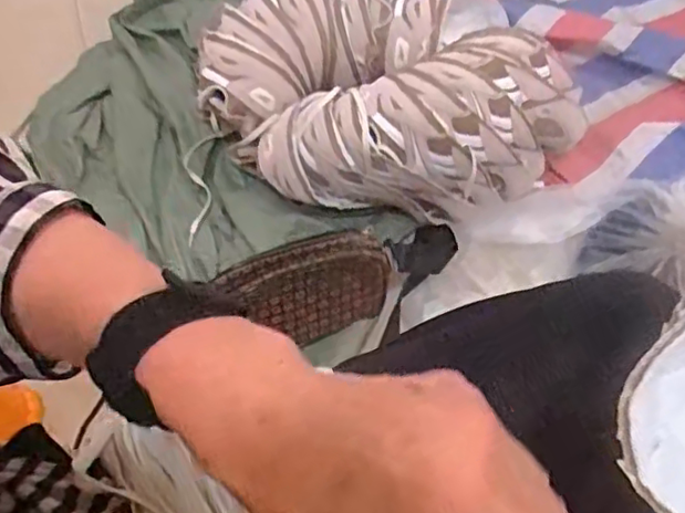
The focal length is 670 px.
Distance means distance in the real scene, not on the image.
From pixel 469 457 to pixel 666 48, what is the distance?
3.690ft

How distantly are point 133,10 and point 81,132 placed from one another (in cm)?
26.3

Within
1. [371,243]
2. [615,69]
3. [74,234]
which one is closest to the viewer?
[74,234]

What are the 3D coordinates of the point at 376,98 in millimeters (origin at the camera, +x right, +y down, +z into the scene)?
(45, -203, 861)

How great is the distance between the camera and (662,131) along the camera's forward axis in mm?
1019

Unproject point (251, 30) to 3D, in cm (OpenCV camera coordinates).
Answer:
(-12.5, -31.4, 93.7)

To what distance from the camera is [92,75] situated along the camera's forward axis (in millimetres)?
1084

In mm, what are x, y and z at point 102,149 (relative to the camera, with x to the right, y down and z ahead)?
(-385, -172, 1097)

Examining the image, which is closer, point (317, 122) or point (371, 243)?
point (371, 243)

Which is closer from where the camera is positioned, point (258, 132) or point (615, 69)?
point (258, 132)

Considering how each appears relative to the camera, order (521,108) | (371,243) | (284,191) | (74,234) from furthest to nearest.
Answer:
(284,191) → (521,108) → (371,243) → (74,234)

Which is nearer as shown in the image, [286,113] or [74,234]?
[74,234]

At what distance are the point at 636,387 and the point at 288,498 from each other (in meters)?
0.12

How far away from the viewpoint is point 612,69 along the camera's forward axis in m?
1.11

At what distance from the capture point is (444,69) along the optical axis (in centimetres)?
85.2

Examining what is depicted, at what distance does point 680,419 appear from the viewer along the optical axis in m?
0.23

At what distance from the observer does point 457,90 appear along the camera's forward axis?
824 millimetres

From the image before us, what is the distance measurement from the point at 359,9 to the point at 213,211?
0.37m

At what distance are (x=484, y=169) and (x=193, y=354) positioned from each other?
69.3cm

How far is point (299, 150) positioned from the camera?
868 millimetres

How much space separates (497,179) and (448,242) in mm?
110

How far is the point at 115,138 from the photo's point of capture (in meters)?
1.09

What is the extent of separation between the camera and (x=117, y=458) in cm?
34.3
